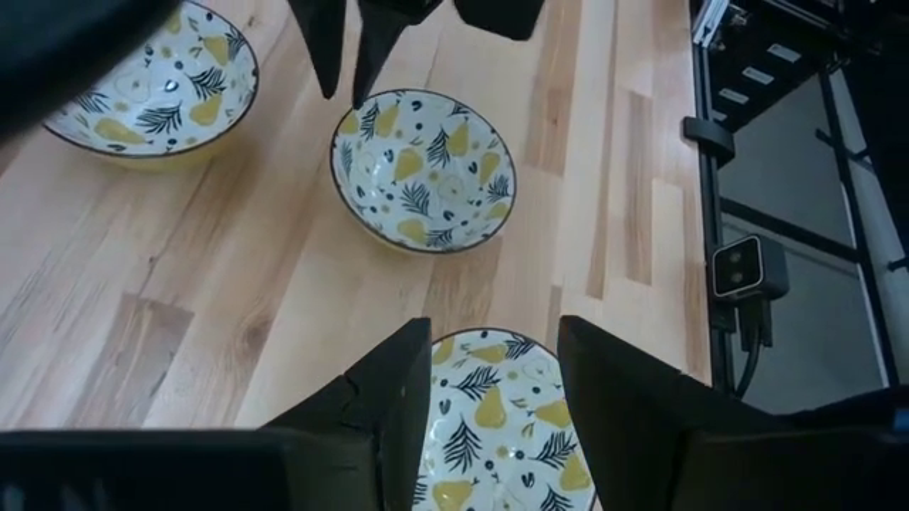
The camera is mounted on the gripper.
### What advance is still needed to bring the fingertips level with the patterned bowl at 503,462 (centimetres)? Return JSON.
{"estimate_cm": 12.0}

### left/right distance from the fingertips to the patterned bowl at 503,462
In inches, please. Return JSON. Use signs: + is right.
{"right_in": 0.7}

